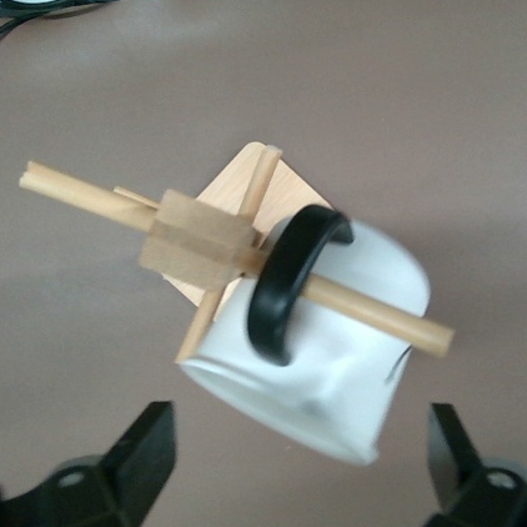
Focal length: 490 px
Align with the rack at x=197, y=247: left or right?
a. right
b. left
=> b.
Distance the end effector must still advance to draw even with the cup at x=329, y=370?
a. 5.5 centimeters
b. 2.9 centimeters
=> b.
